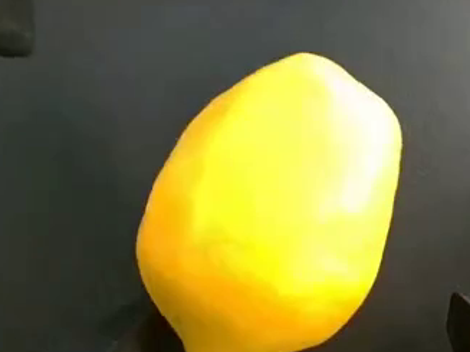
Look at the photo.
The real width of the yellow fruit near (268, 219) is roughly 0.056 metres.
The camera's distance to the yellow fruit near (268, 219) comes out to 0.078 metres.
